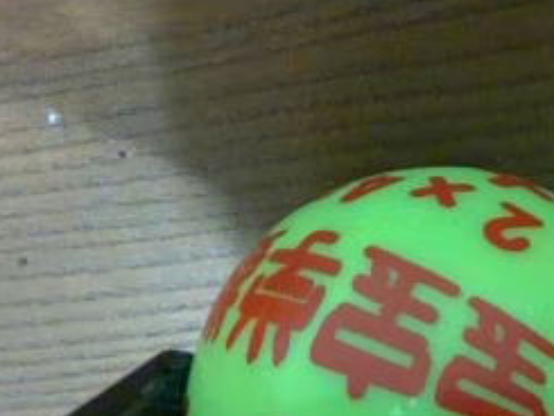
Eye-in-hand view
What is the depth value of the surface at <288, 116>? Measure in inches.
About 4.7 inches

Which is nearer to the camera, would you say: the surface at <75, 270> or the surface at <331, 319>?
The surface at <331, 319>

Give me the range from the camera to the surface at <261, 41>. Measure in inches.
About 4.6 inches

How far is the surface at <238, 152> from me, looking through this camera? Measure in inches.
About 4.9 inches

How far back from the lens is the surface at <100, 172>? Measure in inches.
About 5.2 inches

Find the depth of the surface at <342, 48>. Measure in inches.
About 4.5 inches

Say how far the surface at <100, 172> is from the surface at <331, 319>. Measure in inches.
About 2.7 inches

